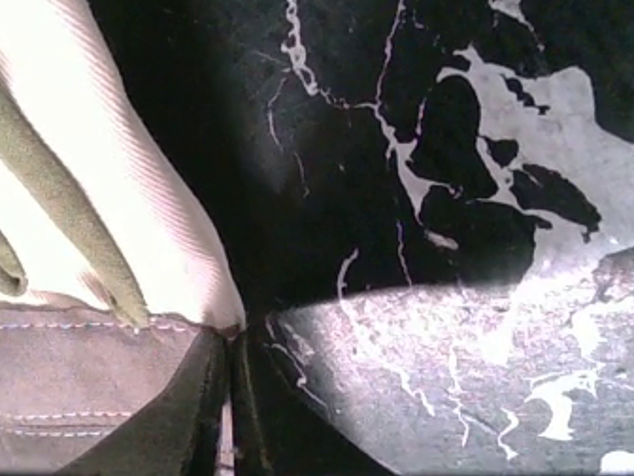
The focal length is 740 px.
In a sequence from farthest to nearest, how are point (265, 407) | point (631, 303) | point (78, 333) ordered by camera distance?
point (78, 333)
point (631, 303)
point (265, 407)

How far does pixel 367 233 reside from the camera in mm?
134

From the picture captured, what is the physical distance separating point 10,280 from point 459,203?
0.346 feet

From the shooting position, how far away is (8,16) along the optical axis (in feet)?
0.346

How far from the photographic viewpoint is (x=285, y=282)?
0.148 metres

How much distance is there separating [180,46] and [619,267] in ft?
0.262

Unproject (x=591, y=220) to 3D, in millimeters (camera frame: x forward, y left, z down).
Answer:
(116, -41, -3)

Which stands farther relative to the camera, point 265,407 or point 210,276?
point 210,276

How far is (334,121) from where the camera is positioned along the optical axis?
0.404ft

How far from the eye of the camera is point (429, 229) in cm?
12.8

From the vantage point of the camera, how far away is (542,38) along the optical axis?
10.4 centimetres

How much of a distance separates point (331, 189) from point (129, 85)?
42mm

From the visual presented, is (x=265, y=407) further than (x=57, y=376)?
No

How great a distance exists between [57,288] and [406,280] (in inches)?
3.10

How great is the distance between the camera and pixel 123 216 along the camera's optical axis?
13.1cm

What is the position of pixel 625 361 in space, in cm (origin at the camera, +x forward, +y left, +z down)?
(12.8, -5.1, 2.1)

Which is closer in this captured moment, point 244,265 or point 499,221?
point 499,221

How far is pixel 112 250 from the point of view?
0.141 metres

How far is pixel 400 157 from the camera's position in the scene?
12.2 cm

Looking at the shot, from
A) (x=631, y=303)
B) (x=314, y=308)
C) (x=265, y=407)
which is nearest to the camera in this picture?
(x=265, y=407)

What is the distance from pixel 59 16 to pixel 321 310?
0.074m

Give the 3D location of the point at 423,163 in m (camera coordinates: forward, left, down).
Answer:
(0.122, -0.017, -0.012)
